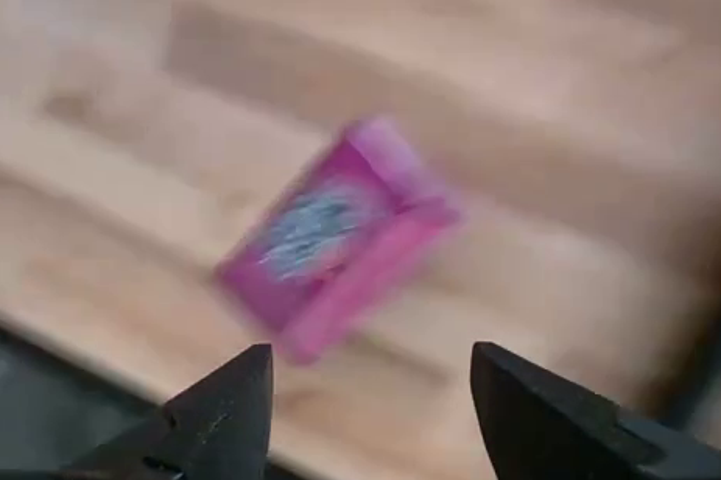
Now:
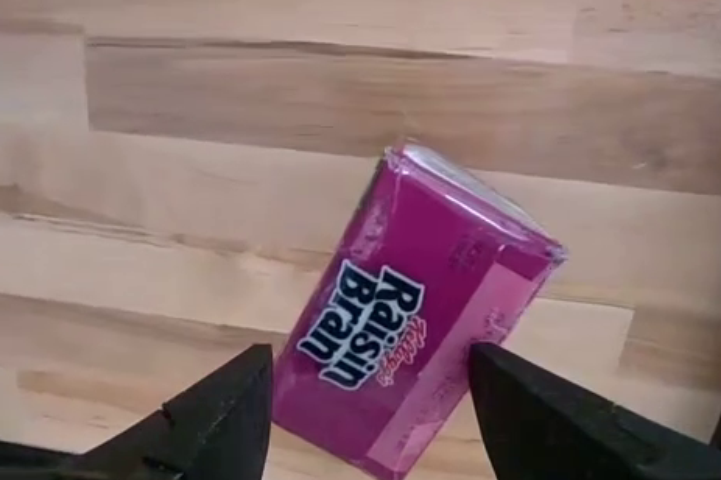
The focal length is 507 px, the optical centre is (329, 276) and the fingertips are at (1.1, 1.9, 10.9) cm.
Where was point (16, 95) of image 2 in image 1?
[109, 32]
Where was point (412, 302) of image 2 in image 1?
[341, 224]
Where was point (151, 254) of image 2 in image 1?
[172, 186]
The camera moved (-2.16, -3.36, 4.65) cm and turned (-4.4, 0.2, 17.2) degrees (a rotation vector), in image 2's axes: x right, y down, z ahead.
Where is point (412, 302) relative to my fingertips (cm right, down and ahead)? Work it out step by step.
Same point in image 1: (341, 224)
Lens distortion: small
Without the rotation = (341, 224) rotated by (4.4, -0.2, -17.2) degrees = (317, 184)
Parallax in y = 184 - 302 = -118 px
Pixels from centre = 184 - 276 = -92 px
Depth = (focal length × move down - pixels from centre × move ahead) / parallax = (507 × (-3.36) - (-92) × 4.65) / (-118) = (-1703.52 - (-427.8)) / (-118) = -1275.72 / (-118) = 10.8 cm
Right of the camera = (x - centre x) × depth / focal length = (412 - 329) × 10.8 / 507 = 1.8 cm
Down from the camera = (y - centre y) × depth / focal length = (302 - 276) × 10.8 / 507 = 0.6 cm
From the fingertips = (right, down, depth) - fingertips = (1.8, 0.6, 10.8) - (1.1, 1.9, 10.9) = (0.7, -1.3, -0.1) cm
Would the fingertips close on that exact spot? maybe
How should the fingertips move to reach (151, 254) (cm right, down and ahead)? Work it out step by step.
Same point in image 1: (172, 186)
Lens distortion: small
Without the rotation = (172, 186) rotated by (4.4, -0.2, -17.2) degrees = (142, 198)
Parallax in y = 198 - 254 = -56 px
Pixels from centre = 198 - 276 = -78 px
Depth = (focal length × move down - pixels from centre × move ahead) / parallax = (507 × (-3.36) - (-78) × 4.65) / (-56) = (-1703.52 - (-362.7)) / (-56) = -1340.82 / (-56) = 23.9 cm
Right of the camera = (x - centre x) × depth / focal length = (151 - 329) × 23.9 / 507 = -8.4 cm
Down from the camera = (y - centre y) × depth / focal length = (254 - 276) × 23.9 / 507 = -1.0 cm
From the fingertips = (right, down, depth) - fingertips = (-8.4, -1.0, 23.9) - (1.1, 1.9, 10.9) = (-9.5, -2.9, 13.0) cm
Would the fingertips close on that exact spot? no
